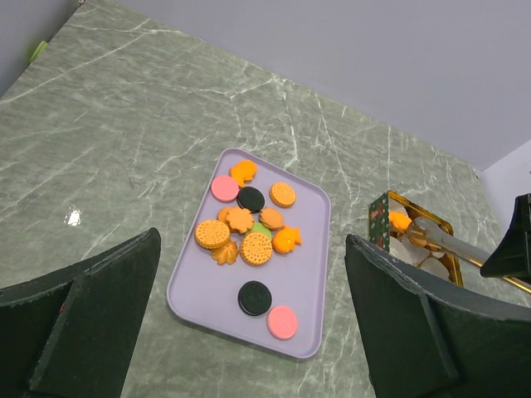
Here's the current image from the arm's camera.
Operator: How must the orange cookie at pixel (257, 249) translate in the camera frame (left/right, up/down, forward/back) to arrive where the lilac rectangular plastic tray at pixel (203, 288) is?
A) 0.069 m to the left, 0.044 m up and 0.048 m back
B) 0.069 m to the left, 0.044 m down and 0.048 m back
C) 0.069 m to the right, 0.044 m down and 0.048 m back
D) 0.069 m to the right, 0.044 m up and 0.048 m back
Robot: B
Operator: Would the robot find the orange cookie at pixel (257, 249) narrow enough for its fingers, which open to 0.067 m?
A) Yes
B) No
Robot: A
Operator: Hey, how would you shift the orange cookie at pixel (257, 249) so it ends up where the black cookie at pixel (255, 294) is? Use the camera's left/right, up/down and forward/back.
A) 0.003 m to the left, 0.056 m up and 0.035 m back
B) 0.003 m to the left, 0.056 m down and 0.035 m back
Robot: B
